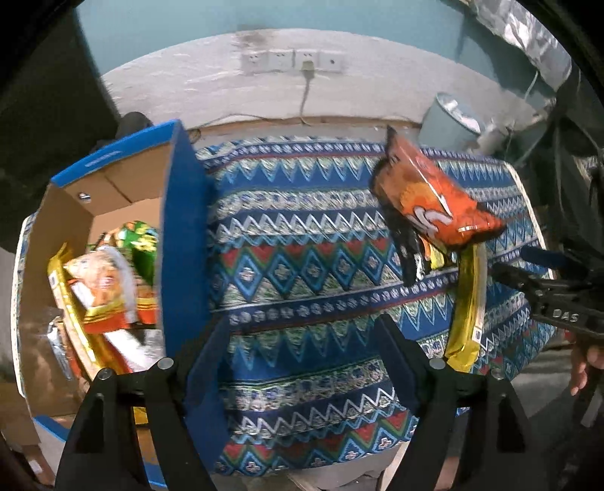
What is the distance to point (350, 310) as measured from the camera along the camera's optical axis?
23.7cm

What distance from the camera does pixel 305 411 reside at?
185mm

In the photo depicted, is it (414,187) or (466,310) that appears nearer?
(414,187)

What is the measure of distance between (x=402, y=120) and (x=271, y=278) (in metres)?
1.007

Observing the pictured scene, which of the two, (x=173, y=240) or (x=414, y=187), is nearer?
(x=173, y=240)

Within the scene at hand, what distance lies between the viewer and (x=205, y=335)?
8.9 centimetres

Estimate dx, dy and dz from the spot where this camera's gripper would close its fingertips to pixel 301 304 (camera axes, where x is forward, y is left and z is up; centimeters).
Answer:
(9.8, -0.1, -1.5)

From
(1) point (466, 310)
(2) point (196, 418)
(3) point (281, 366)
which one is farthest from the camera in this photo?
(1) point (466, 310)

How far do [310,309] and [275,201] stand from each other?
0.127 metres

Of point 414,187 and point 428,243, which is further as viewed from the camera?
point 428,243

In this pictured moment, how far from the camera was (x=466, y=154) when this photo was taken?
0.330 meters

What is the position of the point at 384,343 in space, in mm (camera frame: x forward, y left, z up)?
(93, -37, -40)

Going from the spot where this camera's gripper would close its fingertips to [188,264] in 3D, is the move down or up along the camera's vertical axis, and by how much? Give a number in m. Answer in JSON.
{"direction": "up", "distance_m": 0.027}

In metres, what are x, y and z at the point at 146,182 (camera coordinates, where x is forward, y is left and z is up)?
(0.237, 0.196, 0.091)

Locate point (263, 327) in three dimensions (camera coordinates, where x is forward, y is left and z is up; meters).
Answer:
(0.209, 0.035, -0.068)

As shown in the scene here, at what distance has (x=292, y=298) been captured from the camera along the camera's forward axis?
0.745 feet

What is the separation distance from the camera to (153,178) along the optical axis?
0.234m

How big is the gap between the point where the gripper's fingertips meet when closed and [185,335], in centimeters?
8.5

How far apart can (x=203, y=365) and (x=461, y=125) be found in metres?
0.910

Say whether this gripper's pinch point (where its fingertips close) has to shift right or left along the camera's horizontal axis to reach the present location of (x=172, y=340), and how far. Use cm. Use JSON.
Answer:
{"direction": "left", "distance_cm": 7.9}

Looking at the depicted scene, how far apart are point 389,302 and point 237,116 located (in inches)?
33.41

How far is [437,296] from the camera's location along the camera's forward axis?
0.848 feet

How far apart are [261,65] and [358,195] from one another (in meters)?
0.639

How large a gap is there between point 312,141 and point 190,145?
164 millimetres

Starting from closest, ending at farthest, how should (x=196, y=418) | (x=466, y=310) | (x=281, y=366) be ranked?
1. (x=196, y=418)
2. (x=281, y=366)
3. (x=466, y=310)

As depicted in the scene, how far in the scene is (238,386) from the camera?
0.619ft

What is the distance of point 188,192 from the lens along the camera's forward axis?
19.1 centimetres
